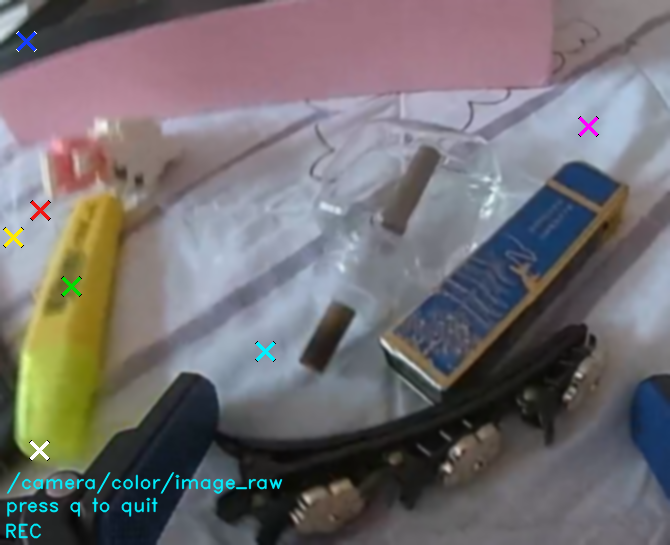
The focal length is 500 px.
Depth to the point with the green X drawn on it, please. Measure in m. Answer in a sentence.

The point with the green X drawn on it sits 0.140 meters from the camera.

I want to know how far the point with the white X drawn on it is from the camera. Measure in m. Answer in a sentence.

The distance from the camera to the point with the white X drawn on it is 0.109 meters.

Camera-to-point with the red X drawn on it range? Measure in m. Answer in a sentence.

The distance from the camera to the point with the red X drawn on it comes out to 0.189 meters.

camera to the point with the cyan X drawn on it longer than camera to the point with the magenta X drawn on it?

No.

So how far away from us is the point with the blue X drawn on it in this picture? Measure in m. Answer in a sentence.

Seen from the camera, the point with the blue X drawn on it lies at a depth of 0.187 meters.

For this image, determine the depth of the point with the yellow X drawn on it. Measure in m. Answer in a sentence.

From the lens, the point with the yellow X drawn on it is about 0.182 meters away.

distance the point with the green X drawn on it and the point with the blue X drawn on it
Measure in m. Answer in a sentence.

A straight line from the point with the green X drawn on it to the point with the blue X drawn on it would be 0.140 meters long.

